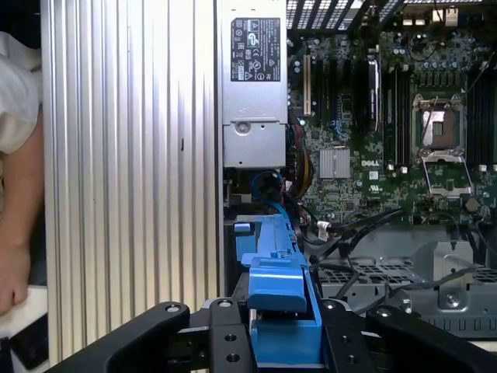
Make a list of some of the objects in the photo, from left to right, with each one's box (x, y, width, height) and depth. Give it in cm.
1. black smartphone: [9, 315, 40, 55]; 60.0 cm
2. blue plastic drive caddy: [235, 214, 86, 152]; 11.0 cm
3. green computer motherboard: [288, 30, 209, 194]; 45.2 cm
4. black cable: [309, 239, 33, 30]; 46.3 cm
5. black cable: [311, 268, 12, 30]; 38.2 cm
6. black cable: [319, 263, 35, 11]; 45.1 cm
7. black cable: [335, 255, 25, 45]; 40.0 cm
8. black cable: [348, 209, 55, 45]; 31.7 cm
9. black cable: [354, 267, 122, 48]; 34.8 cm
10. black cable: [465, 230, 20, 35]; 46.2 cm

